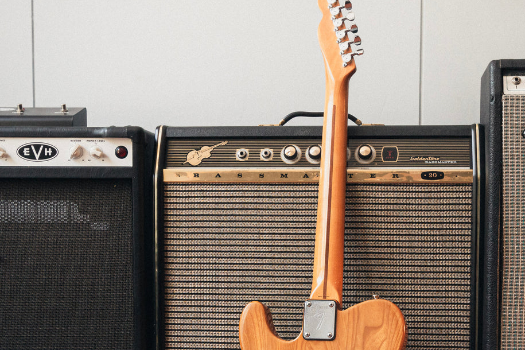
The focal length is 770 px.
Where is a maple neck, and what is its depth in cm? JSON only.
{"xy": [332, 163], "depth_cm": 136.9}
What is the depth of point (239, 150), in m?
1.44
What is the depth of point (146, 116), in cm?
176.5
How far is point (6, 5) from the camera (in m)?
1.77
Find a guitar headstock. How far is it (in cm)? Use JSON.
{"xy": [338, 32], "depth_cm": 139.2}
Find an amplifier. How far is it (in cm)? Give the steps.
Position in the image: (272, 265)
Edges: (158, 287), (474, 271)
Size in the image = √((474 − 158)² + (287 − 271)²) = 316 px
Physical size ≈ 58.3 cm
Distance = focal length × physical size ÷ size in the image = 770 × 58.3 ÷ 316 = 142.1 cm
